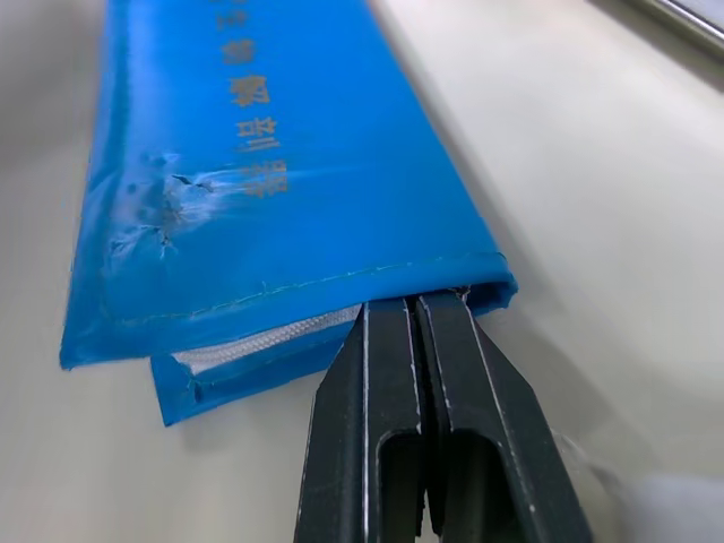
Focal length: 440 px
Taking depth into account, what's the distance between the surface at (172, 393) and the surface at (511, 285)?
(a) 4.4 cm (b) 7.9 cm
b
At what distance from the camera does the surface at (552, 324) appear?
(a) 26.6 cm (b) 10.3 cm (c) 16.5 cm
b
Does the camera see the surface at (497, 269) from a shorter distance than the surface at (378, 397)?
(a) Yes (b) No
b
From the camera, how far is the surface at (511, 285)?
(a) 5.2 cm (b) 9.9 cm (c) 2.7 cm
b
